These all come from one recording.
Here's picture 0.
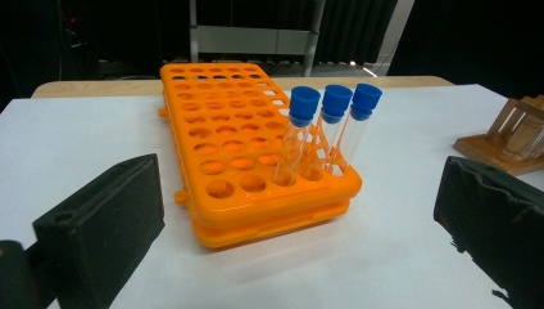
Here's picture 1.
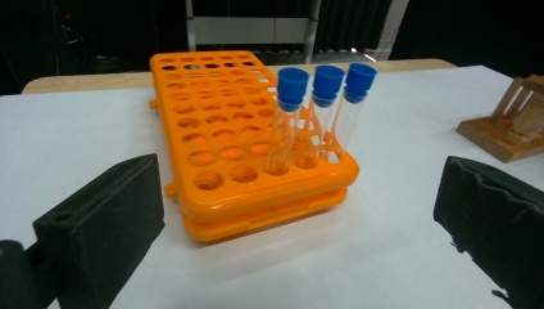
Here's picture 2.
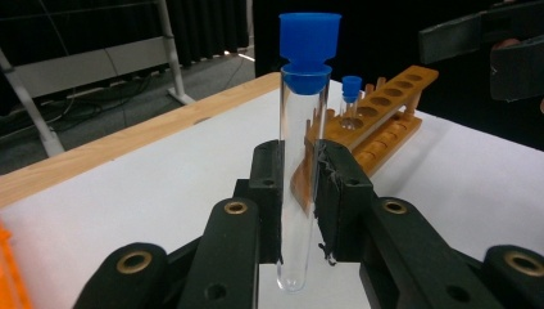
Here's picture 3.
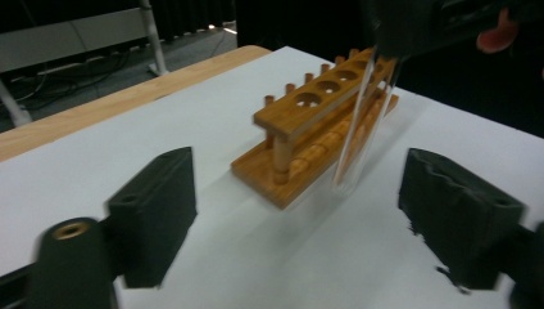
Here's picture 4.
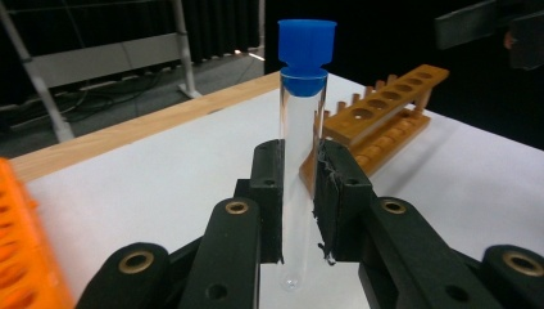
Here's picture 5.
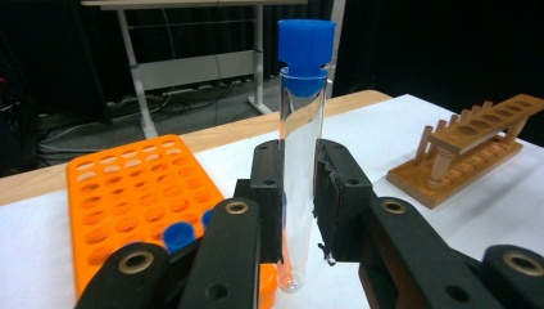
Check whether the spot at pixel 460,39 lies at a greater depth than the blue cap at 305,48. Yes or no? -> Yes
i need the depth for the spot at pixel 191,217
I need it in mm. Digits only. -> 245
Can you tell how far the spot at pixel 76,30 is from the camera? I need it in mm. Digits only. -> 1230
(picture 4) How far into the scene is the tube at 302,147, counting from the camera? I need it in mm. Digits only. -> 78
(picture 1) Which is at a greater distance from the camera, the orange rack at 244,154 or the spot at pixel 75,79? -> spot at pixel 75,79
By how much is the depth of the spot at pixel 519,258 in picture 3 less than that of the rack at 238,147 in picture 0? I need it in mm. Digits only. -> 164
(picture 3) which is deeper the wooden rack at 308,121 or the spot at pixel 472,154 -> spot at pixel 472,154
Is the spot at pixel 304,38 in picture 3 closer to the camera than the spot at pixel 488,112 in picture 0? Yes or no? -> No
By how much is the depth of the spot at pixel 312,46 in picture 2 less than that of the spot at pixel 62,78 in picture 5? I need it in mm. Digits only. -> 1374
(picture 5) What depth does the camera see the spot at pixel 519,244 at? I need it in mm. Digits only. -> 287
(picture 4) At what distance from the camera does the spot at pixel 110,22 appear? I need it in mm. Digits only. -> 1651
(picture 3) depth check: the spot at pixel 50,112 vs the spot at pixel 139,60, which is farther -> spot at pixel 139,60
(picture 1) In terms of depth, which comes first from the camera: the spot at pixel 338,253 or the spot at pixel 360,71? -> spot at pixel 360,71
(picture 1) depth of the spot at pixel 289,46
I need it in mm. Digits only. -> 2250
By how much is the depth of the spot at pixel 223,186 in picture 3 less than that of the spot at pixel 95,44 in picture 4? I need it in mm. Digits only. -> 1375
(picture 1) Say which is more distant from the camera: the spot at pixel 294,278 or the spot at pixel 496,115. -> spot at pixel 496,115
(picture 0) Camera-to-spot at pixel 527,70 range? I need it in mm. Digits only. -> 971
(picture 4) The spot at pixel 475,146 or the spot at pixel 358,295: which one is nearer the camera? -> spot at pixel 358,295
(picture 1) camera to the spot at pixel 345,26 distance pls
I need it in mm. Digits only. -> 2289
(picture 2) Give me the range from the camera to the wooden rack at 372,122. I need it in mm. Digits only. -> 260
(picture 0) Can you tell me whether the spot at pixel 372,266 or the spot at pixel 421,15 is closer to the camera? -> spot at pixel 372,266
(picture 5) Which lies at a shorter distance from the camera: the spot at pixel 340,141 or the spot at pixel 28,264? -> spot at pixel 28,264
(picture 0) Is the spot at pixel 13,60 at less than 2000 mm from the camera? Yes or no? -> Yes
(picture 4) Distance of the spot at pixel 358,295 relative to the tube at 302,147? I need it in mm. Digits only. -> 185
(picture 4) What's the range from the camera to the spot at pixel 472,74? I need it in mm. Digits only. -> 809
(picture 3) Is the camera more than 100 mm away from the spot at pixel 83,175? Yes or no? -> Yes
